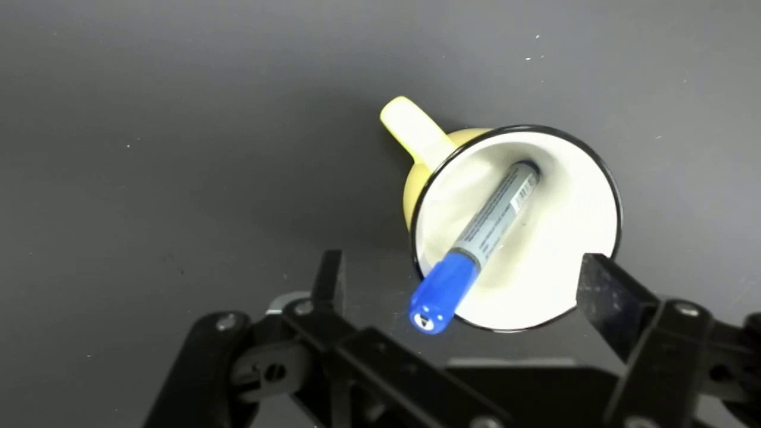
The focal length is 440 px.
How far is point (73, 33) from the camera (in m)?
0.245
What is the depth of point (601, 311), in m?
0.143
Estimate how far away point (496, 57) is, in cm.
25.9
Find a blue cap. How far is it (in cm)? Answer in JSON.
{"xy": [445, 286], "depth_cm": 18.7}
